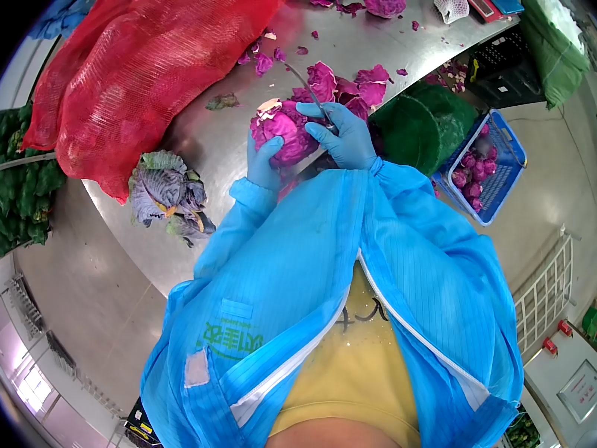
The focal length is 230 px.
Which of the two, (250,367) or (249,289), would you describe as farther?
(249,289)

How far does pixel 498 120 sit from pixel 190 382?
169.9 cm

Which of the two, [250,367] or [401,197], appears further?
[401,197]

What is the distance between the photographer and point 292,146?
0.354m

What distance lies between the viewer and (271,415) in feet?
0.403

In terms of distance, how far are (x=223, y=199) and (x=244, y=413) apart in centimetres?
55.3

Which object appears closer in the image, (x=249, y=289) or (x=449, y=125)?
(x=249, y=289)

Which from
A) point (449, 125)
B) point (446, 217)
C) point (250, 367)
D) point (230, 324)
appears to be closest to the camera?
point (250, 367)

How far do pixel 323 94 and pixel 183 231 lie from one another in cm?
54.6

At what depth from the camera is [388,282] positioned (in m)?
0.175

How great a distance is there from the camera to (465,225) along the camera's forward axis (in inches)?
11.99

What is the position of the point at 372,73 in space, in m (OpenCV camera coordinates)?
(0.175, -0.380, 0.465)

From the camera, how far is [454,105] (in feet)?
2.931

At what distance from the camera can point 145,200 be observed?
484mm

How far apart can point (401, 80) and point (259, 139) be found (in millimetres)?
425

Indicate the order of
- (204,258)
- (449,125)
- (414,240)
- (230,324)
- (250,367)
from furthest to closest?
(449,125)
(204,258)
(414,240)
(230,324)
(250,367)

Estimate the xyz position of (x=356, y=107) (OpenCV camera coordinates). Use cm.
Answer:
(13.4, -28.2, 49.2)

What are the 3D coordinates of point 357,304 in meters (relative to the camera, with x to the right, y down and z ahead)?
(0.049, 0.068, 0.182)

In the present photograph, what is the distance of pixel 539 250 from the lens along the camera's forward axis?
1.259m

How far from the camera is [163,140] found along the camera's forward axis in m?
0.605

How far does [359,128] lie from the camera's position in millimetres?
313

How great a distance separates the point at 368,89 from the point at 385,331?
53.4cm

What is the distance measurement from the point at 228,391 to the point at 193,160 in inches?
24.34
